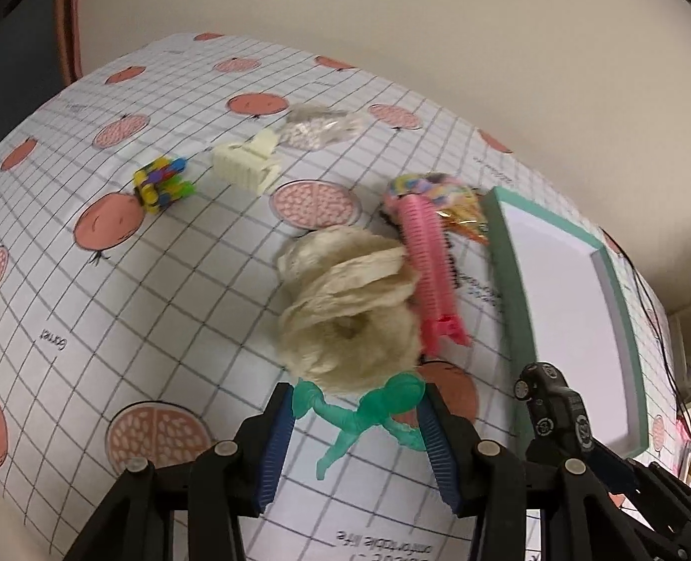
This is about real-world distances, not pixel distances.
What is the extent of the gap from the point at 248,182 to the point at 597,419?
402mm

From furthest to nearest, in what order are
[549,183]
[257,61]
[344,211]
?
[549,183] > [257,61] > [344,211]

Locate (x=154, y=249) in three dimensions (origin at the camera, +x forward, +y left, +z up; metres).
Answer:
(0.192, 0.139, 0.026)

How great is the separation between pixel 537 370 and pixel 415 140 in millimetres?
300

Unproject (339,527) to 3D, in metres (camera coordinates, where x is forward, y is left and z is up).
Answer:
(0.134, 0.004, -0.141)

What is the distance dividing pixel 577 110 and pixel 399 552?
614 mm

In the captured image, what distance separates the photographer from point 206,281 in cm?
19.1

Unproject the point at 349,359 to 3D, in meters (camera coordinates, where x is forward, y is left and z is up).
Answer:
(0.170, -0.002, -0.045)

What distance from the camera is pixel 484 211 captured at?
0.29 metres

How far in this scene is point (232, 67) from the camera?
35.7 cm

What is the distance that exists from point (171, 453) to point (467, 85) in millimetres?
585

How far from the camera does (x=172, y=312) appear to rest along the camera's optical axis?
174 millimetres

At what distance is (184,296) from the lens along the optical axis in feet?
0.60

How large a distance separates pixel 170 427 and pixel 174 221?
149 millimetres

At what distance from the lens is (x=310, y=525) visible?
5.17 inches

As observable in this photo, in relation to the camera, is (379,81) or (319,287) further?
(379,81)

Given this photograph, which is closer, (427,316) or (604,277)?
(427,316)

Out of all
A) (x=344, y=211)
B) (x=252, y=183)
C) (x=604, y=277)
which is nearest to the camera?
(x=252, y=183)

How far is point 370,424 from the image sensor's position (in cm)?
10.9

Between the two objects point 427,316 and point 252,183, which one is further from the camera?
point 252,183

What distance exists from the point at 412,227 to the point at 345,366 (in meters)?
0.10

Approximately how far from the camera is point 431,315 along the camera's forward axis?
0.610 ft

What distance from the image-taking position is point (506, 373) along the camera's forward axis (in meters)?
0.21
